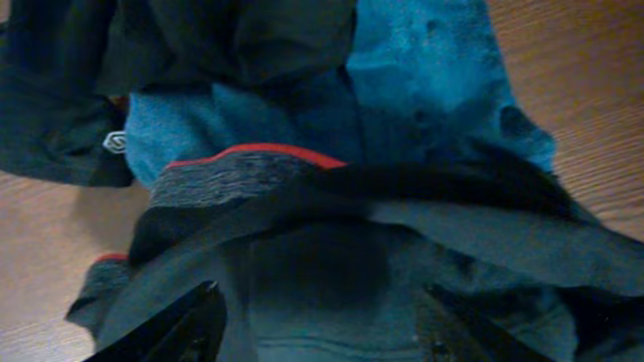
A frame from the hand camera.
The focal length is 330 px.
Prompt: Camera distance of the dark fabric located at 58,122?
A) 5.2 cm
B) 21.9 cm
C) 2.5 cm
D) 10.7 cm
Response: B) 21.9 cm

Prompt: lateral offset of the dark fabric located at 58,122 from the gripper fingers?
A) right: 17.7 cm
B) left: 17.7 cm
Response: B) left: 17.7 cm

